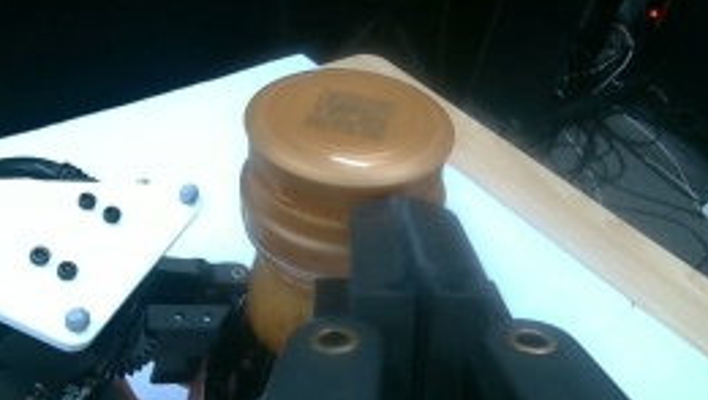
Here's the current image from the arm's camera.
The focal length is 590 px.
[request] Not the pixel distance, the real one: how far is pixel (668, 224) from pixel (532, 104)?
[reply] Just about 491 millimetres.
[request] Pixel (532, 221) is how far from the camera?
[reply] 494 millimetres, roughly.
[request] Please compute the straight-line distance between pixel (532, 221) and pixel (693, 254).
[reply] I'd say 1270 millimetres.
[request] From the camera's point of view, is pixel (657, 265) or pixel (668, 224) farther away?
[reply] Probably pixel (668, 224).
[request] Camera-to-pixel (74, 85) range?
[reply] 796 millimetres.
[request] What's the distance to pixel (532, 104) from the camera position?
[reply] Close to 1633 millimetres.
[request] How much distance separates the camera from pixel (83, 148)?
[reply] About 465 millimetres from the camera.
